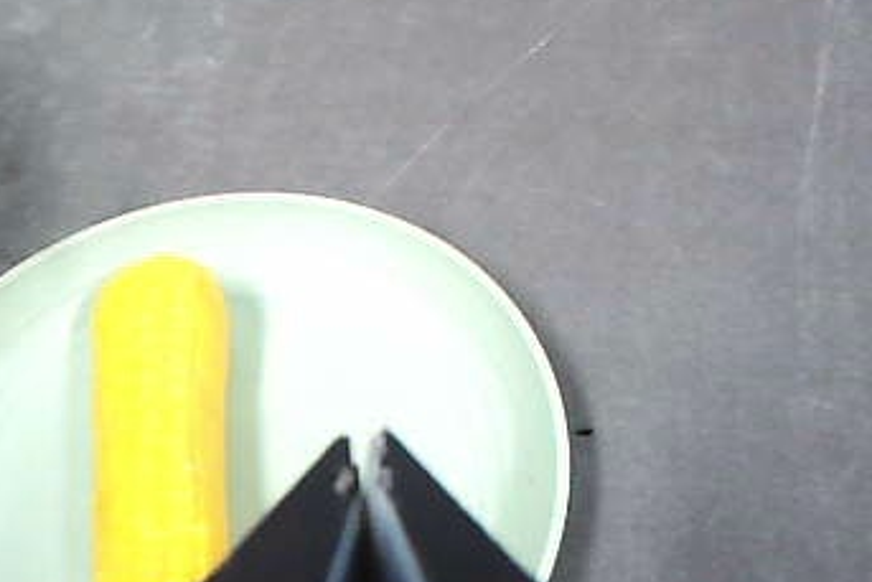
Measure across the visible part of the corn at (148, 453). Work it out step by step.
True size ≈ 3.6 cm
Opposite edges: (92, 453), (227, 453)
Size in the image = 227 - 92 = 135 px
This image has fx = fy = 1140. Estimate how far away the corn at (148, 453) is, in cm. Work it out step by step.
Depth = focal length × true size / size in the image = 1140 × 3.6 / 135 = 30.4 cm
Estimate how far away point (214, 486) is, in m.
0.304
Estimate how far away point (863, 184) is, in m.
0.393
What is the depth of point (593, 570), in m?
0.310
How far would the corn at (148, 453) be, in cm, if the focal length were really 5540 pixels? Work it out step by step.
Depth = focal length × true size / size in the image = 5540 × 3.6 / 135 = 147.7 cm
